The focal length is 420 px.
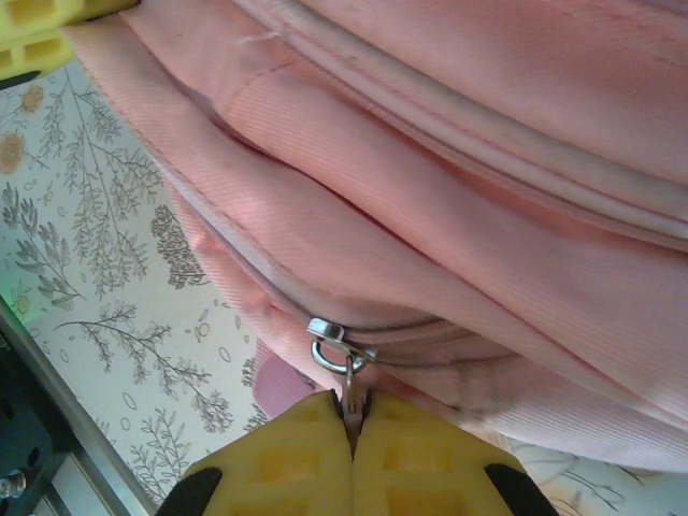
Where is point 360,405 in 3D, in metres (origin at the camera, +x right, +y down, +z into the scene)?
(0.003, 0.030, 0.084)

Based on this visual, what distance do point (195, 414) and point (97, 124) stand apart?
0.585 ft

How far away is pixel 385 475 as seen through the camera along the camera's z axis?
63 mm

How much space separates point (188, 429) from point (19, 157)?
0.22 m

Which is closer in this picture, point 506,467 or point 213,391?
point 506,467

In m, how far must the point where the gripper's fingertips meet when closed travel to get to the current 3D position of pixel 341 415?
0.01

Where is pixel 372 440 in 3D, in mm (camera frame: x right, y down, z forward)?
(4, 31, 71)

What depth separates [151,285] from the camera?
0.21 m

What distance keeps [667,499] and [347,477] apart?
0.392 feet

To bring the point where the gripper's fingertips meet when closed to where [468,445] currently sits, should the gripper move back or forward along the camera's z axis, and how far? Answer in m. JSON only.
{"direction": "back", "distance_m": 0.025}

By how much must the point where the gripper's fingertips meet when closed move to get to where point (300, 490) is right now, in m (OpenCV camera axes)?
(-0.008, -0.002, -0.034)

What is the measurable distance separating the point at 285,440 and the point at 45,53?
125 mm

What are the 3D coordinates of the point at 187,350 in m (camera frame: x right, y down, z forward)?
(-0.076, 0.044, 0.199)

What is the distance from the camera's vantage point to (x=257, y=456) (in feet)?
0.22

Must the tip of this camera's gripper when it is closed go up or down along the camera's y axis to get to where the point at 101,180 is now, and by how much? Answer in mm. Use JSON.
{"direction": "up", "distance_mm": 80}

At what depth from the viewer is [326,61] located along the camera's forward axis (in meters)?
0.11

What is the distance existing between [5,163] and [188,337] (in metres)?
0.20

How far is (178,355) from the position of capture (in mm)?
201

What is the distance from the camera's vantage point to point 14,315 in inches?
10.04

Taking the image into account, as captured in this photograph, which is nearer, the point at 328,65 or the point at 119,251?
the point at 328,65

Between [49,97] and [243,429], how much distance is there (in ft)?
0.81

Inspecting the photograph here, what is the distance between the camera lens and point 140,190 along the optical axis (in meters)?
0.23

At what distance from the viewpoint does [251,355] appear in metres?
0.18

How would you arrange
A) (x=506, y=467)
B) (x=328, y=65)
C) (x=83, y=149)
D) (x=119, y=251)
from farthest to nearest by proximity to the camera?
(x=83, y=149) → (x=119, y=251) → (x=328, y=65) → (x=506, y=467)

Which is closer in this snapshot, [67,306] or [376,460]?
[376,460]

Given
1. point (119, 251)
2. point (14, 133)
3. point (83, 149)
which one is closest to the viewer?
point (119, 251)

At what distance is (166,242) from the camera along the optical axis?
21.3 cm
